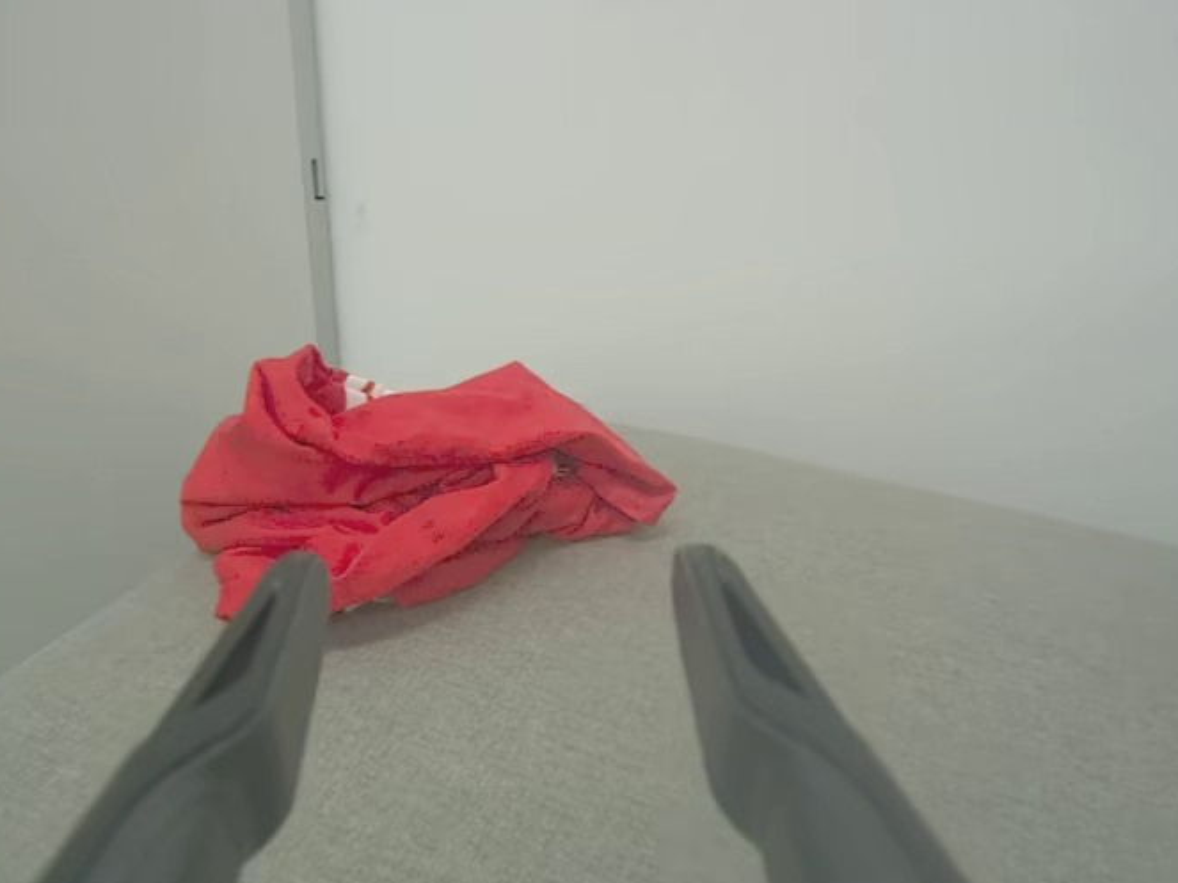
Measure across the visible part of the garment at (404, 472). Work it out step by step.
Real span: about 21.3 cm
Opposite edges: (184, 487), (638, 458)
Span in the image = sqrt((638 - 184)^2 + (487 - 458)^2) = 455 px
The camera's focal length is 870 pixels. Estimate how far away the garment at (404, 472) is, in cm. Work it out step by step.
Depth = focal length * real span / span in the image = 870 * 21.3 / 455 = 40.7 cm
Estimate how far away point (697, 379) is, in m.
0.737
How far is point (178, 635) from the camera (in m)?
0.363
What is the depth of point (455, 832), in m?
0.267
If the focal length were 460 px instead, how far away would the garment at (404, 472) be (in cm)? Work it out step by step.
Depth = focal length * real span / span in the image = 460 * 21.3 / 455 = 21.5 cm
